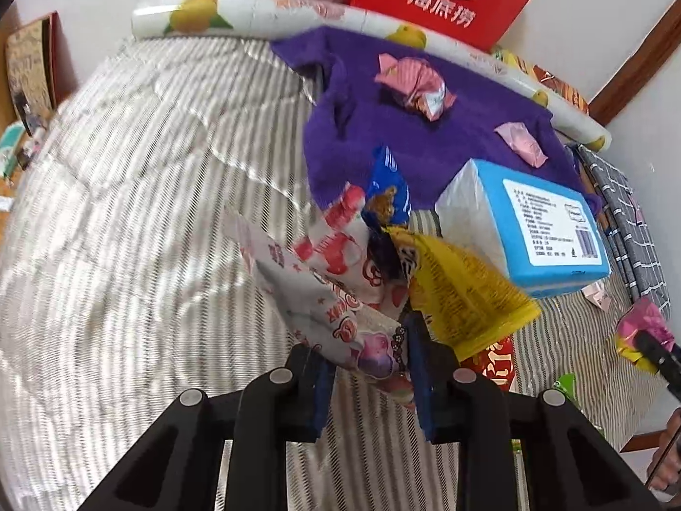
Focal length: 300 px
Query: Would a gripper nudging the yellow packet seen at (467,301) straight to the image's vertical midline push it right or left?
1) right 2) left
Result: 2) left
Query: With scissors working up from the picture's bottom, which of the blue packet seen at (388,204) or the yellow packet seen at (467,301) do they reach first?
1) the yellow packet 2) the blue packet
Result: 1) the yellow packet
